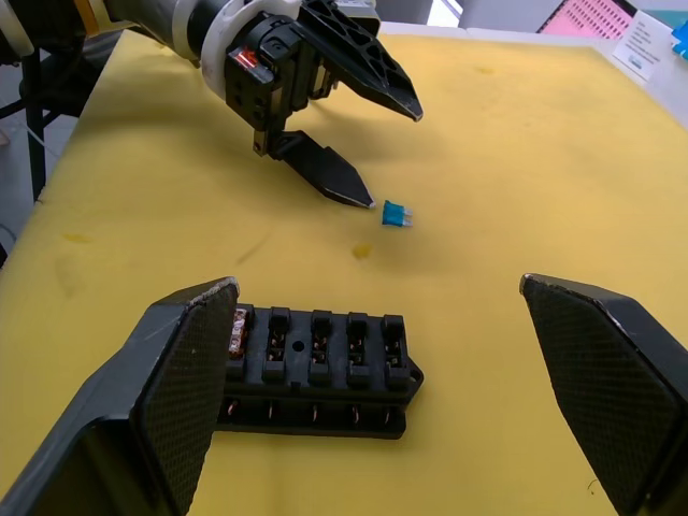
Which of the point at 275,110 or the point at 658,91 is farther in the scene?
the point at 658,91

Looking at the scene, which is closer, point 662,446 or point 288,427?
point 662,446

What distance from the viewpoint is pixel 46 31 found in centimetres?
26.5

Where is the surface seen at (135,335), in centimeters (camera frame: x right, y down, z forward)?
(-3.4, 1.3, 6.7)

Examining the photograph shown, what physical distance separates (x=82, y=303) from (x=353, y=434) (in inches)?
5.51

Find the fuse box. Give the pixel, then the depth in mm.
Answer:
(317,372), 152 mm

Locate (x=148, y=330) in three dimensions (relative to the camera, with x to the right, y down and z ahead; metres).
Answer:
(-0.032, 0.012, 0.068)

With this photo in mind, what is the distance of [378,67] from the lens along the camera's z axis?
0.770 ft

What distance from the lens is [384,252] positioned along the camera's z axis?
24.2 cm

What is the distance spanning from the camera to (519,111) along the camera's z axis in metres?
0.382

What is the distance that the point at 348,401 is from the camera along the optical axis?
16.0 cm

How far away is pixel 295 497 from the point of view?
155 mm

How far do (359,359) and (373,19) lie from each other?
0.785ft

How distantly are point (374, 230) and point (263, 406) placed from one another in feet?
0.415

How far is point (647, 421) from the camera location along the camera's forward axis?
0.063 metres

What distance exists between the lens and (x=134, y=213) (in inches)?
9.40

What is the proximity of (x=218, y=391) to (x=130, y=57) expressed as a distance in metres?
0.374
